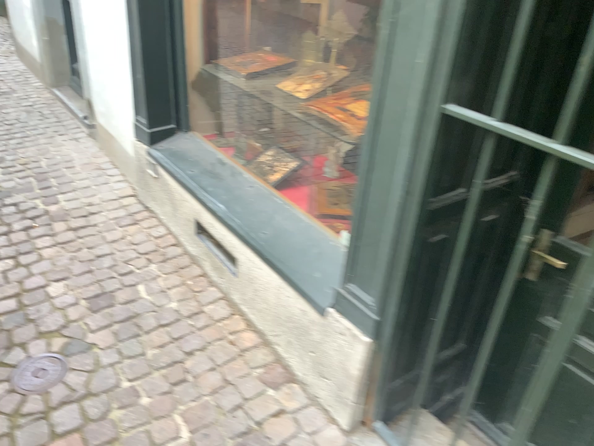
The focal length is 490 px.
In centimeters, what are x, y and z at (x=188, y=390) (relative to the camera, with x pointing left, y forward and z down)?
(36, 173, 58)

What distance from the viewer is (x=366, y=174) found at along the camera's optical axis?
129 cm

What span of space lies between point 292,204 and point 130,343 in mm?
848

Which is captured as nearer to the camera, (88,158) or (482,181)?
(482,181)

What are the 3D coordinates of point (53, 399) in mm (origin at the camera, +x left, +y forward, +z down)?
(800, 1655, 590)

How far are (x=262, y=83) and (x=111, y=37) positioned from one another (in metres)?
1.06

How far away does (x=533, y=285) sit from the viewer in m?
1.68

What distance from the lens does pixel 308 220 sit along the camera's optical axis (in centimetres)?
196

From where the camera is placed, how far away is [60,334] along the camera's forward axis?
192cm

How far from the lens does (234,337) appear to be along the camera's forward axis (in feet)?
6.43

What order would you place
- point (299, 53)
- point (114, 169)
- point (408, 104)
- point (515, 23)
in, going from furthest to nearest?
point (114, 169) > point (299, 53) > point (515, 23) > point (408, 104)

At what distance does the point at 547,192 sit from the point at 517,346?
58cm

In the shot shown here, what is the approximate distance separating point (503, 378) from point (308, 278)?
878mm

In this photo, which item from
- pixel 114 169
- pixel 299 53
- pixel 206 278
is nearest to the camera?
pixel 206 278

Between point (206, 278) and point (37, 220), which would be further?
point (37, 220)

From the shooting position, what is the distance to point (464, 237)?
1.37m

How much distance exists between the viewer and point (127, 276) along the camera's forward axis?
226 centimetres

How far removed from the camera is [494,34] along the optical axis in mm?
1200

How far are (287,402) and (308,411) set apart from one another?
0.08 meters

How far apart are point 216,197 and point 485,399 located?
4.49 feet

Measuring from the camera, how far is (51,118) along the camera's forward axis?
155 inches

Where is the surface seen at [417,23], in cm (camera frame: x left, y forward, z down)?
(-27, 105, -43)

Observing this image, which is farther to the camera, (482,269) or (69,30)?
(69,30)
